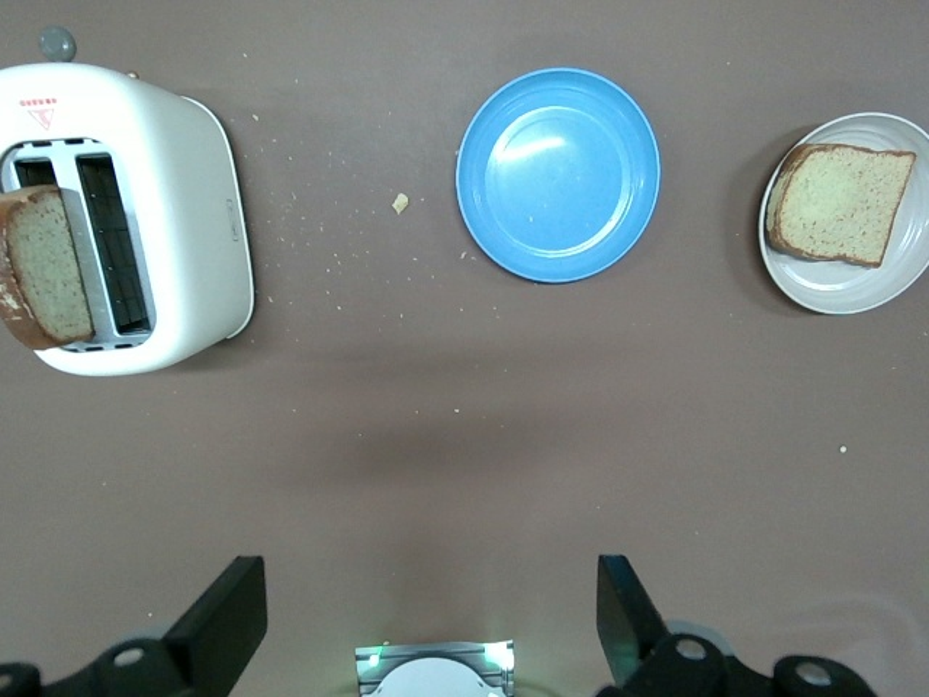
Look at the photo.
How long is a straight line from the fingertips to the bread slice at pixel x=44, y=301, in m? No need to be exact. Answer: That's about 0.35 m.
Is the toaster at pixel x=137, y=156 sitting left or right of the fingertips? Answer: Left, that's it.
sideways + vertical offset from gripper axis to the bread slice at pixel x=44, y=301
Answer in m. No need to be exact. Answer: Move the gripper 0.27 m left and 0.08 m up.
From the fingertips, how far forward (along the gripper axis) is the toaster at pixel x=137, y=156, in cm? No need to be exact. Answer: That'd be 24 cm.
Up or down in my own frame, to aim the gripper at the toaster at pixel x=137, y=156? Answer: To aim directly at the toaster at pixel x=137, y=156, the end effector must shift, in its own frame, up.
